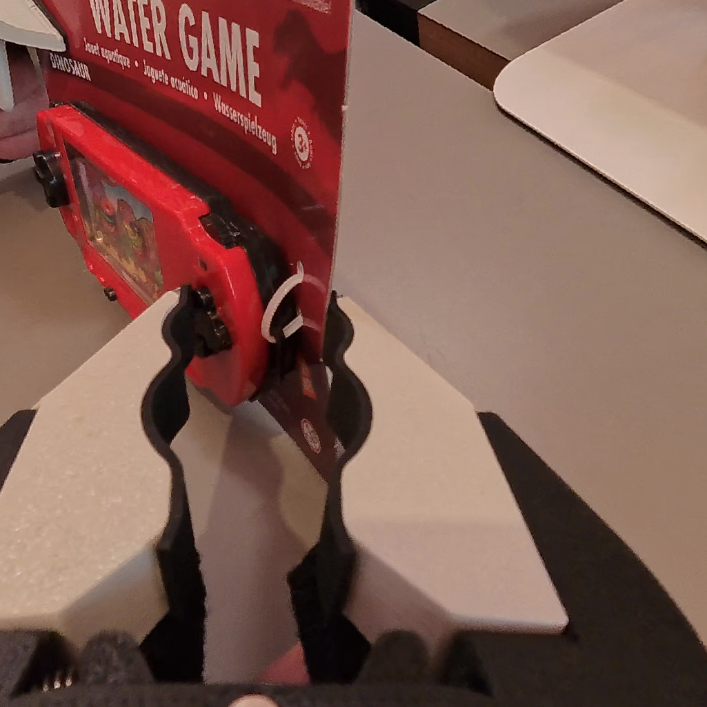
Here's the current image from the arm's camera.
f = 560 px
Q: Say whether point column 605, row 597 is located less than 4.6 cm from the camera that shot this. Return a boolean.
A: false
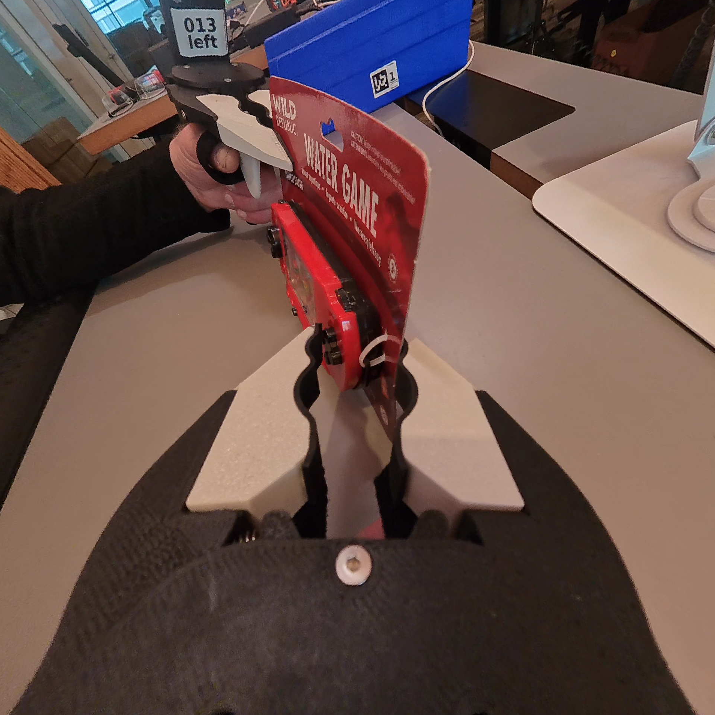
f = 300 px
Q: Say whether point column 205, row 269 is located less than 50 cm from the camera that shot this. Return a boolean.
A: true
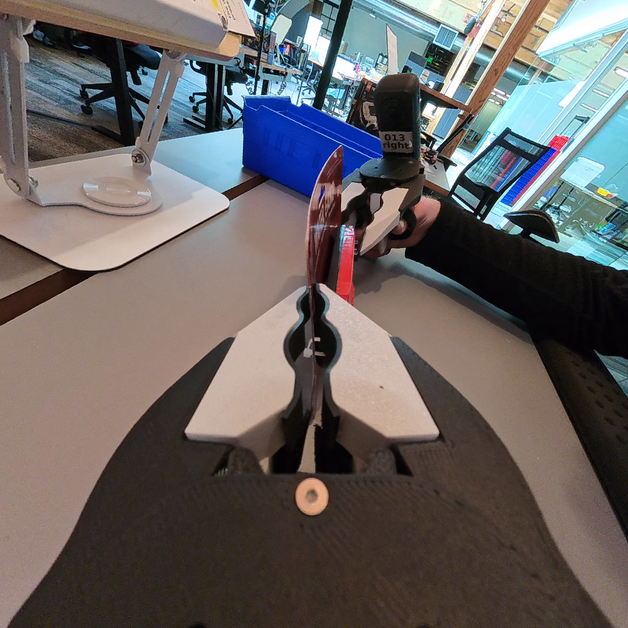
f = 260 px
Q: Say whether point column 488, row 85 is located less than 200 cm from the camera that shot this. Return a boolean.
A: false
